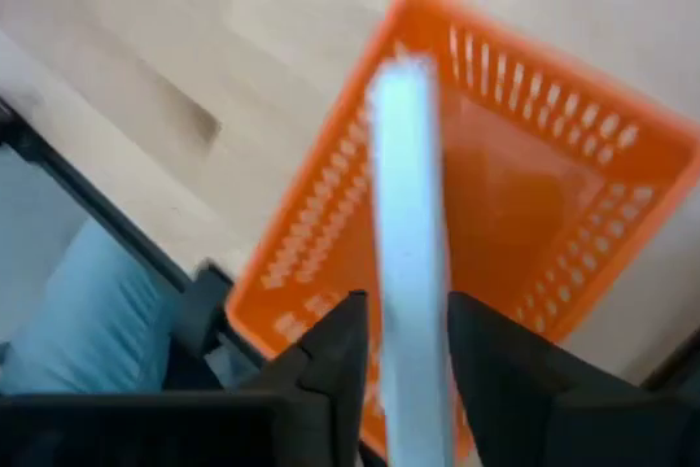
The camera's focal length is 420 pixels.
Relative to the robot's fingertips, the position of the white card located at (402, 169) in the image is higher.
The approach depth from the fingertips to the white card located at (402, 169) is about 15 mm.
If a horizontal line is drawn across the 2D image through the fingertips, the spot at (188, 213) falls above it.
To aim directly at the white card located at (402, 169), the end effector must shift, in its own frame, up.
